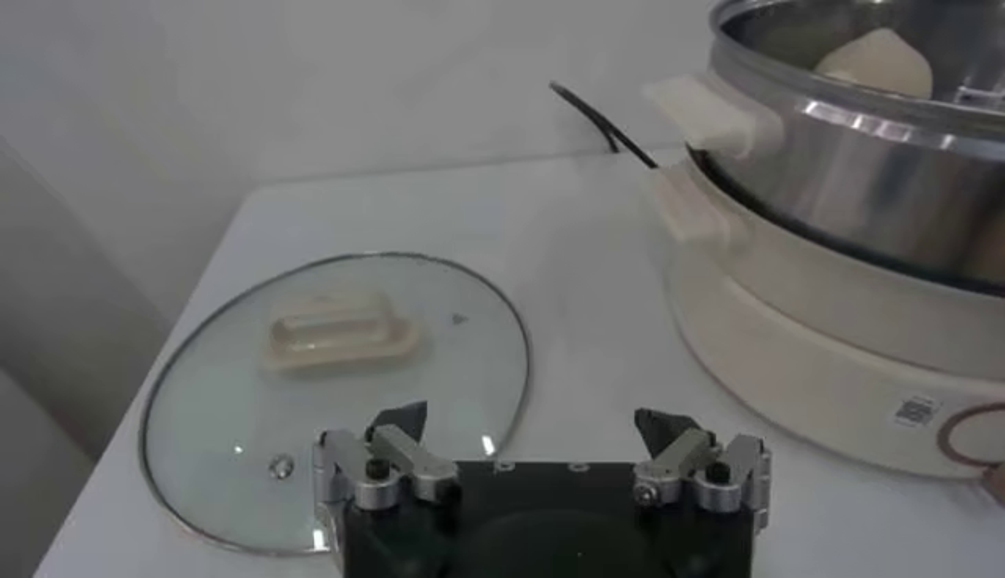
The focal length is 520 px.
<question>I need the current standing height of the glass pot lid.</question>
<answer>I'd say 2.4 in.</answer>
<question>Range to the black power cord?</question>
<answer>Its depth is about 26.4 in.</answer>
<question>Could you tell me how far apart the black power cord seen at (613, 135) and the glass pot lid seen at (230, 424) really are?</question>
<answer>It comes to 21.4 in.</answer>
